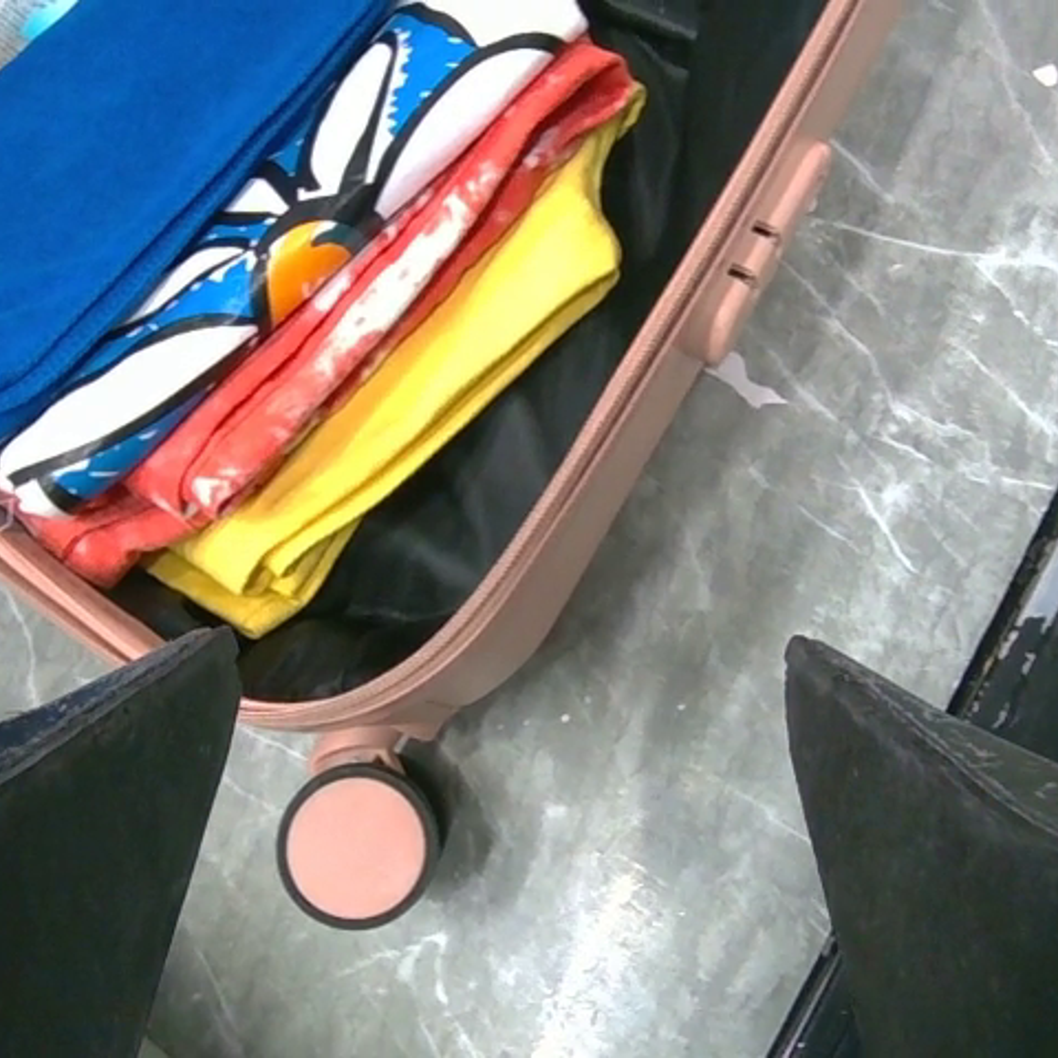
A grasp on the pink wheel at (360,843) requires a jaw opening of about 5 cm.
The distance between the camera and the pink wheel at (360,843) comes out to 32 cm.
